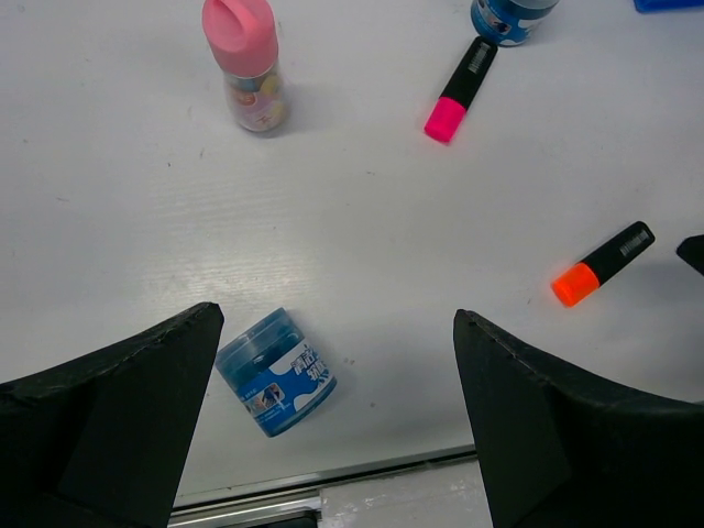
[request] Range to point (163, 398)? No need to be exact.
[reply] about 0.11 metres
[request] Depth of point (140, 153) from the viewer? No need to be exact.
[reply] about 0.35 metres
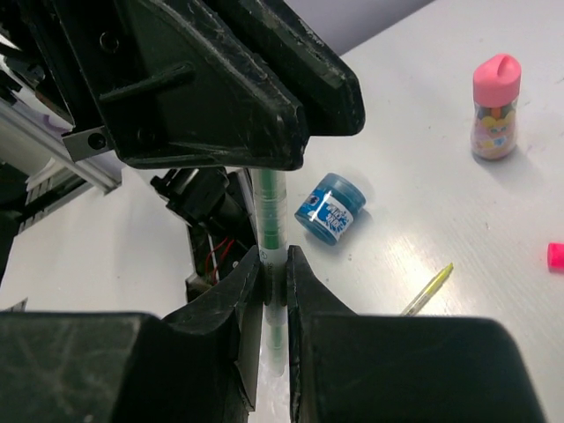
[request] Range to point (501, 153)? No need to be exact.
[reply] about 0.41 metres
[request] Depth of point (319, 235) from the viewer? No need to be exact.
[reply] about 0.44 metres
